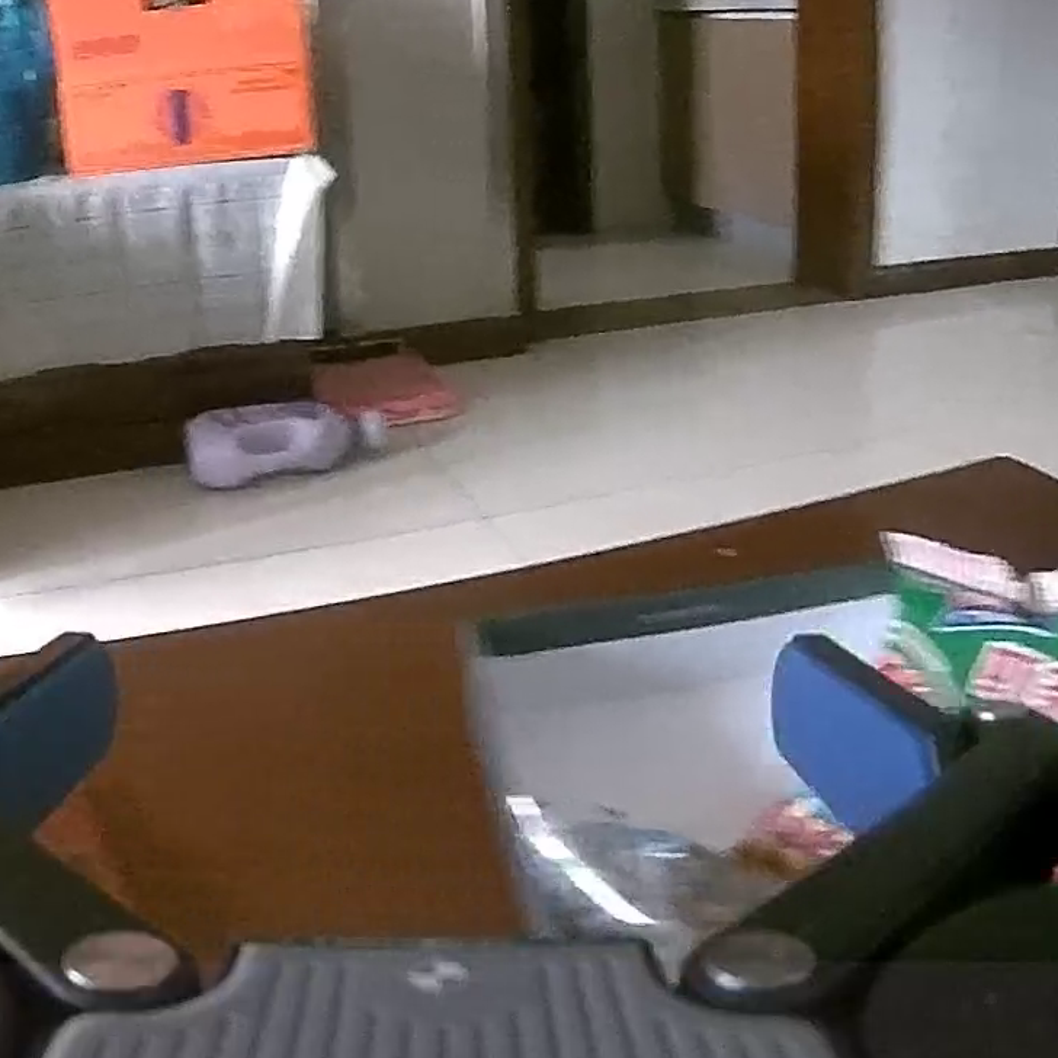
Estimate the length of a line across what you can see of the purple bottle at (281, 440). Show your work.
Actual size ~ 35.5 cm
Endpoints: (188, 455), (386, 425)
Apparent size = sqrt((386 - 188)**2 + (455 - 425)**2) = 200 px
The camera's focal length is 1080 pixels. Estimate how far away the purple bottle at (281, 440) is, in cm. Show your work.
Depth = focal length * actual size / apparent size = 1080 * 35.5 / 200 = 191.7 cm
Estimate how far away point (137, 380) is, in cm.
185.4
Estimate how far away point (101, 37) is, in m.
1.676
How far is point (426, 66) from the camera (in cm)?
227.9
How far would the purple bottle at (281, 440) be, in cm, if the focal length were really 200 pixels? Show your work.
Depth = focal length * actual size / apparent size = 200 * 35.5 / 200 = 35.5 cm
